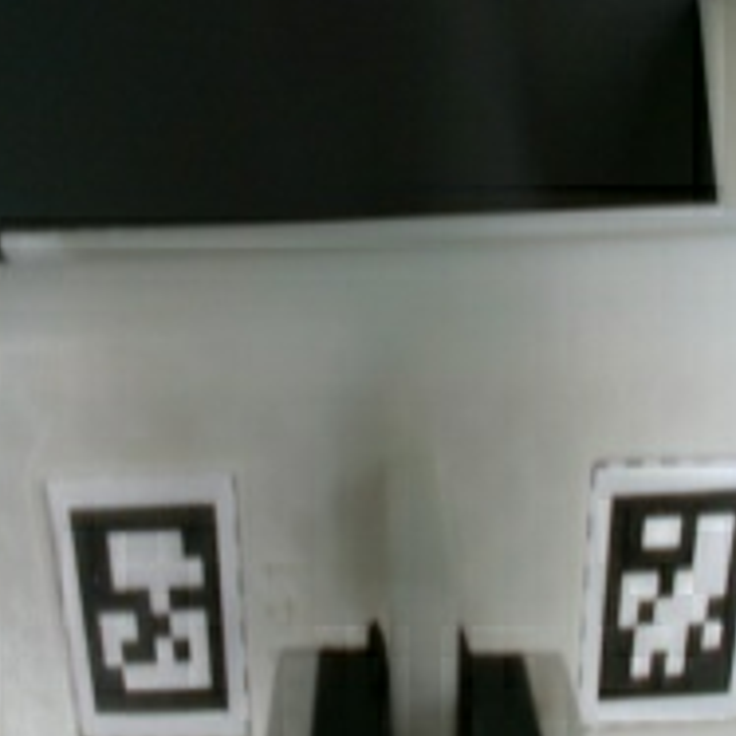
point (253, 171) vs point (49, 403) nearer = point (49, 403)
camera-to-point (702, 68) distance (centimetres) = 14.0
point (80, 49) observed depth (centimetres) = 13.8
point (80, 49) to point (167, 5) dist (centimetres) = 2.0
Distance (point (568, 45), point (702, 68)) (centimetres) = 3.2
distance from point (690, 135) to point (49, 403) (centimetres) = 13.6
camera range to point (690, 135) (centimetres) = 14.3
